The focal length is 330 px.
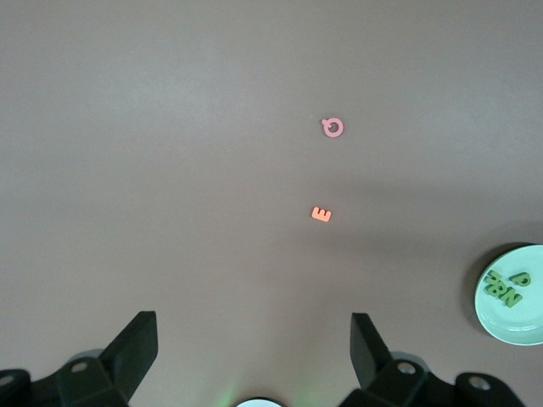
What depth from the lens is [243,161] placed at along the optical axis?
0.596 metres

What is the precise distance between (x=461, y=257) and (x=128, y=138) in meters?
0.654

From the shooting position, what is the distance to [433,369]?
2.180 ft

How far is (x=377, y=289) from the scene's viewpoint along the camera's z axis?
24.96 inches

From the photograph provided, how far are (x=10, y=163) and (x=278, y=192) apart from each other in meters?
0.513

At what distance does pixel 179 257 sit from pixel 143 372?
1.726 ft

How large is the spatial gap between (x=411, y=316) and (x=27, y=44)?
0.865 metres

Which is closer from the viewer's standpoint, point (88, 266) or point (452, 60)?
point (452, 60)

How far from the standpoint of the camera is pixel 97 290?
66.7cm

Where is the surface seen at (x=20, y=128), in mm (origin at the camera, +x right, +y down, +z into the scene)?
(-470, -146, 605)

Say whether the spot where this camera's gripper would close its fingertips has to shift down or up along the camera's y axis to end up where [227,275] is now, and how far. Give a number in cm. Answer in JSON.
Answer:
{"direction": "down", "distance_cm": 7.3}

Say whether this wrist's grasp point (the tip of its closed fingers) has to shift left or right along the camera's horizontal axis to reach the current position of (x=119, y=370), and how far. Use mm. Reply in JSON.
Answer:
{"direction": "left", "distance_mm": 45}

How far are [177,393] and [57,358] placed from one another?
0.892ft

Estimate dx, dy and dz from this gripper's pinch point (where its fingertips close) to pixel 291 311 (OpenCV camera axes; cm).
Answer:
(4.5, 14.6, 48.9)

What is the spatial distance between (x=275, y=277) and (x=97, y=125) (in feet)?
1.431

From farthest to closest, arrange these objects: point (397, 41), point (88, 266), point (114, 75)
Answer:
point (88, 266)
point (114, 75)
point (397, 41)

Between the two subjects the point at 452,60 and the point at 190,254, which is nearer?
the point at 452,60

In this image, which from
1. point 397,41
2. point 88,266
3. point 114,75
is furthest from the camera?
point 88,266

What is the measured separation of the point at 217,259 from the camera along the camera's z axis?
0.638m

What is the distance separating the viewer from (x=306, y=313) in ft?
2.141

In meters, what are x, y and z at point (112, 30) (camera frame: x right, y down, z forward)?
(-0.278, -0.303, 0.560)

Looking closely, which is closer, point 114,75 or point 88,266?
point 114,75

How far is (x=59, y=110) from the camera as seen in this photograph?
0.594m

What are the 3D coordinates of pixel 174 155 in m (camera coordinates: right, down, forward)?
(-0.182, -0.094, 0.600)

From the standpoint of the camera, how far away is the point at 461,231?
1.973ft

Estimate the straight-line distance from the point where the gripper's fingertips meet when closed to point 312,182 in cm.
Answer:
45.3

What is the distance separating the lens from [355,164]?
1.924ft
